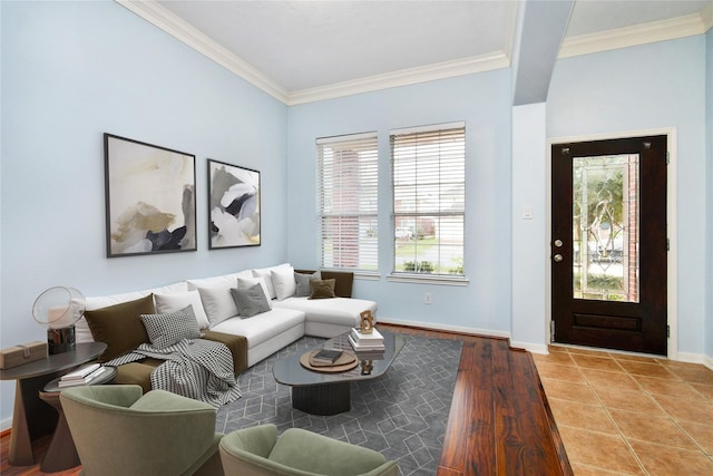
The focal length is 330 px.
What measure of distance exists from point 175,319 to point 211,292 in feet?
2.06

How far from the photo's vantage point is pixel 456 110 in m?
4.11

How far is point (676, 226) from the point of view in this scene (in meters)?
3.30

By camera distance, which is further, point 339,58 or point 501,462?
point 339,58

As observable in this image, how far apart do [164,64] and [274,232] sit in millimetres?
2380

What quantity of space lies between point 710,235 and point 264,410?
428 cm

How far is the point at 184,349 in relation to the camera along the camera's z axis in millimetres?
2521

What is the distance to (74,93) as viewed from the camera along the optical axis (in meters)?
2.49

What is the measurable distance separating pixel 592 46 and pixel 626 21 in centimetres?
32

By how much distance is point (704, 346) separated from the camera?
127 inches

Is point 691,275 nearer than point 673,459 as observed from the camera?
No

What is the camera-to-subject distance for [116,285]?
280cm

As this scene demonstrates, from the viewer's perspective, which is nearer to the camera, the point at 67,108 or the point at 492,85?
the point at 67,108

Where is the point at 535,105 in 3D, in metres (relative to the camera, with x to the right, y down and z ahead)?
(1.92, -1.42, 3.58)

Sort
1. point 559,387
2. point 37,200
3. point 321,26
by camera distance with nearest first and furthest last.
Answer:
point 37,200
point 559,387
point 321,26

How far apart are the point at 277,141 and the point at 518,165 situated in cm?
322

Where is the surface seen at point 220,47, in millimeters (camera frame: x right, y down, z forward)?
(-1509, -2106, 3684)

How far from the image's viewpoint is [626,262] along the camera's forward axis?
3.50m

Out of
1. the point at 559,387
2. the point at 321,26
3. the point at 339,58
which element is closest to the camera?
the point at 559,387

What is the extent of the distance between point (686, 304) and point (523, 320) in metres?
1.51

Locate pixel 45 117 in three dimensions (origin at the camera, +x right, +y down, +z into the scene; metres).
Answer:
(-2.17, -0.84, 2.32)

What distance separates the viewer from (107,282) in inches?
108

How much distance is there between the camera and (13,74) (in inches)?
85.1
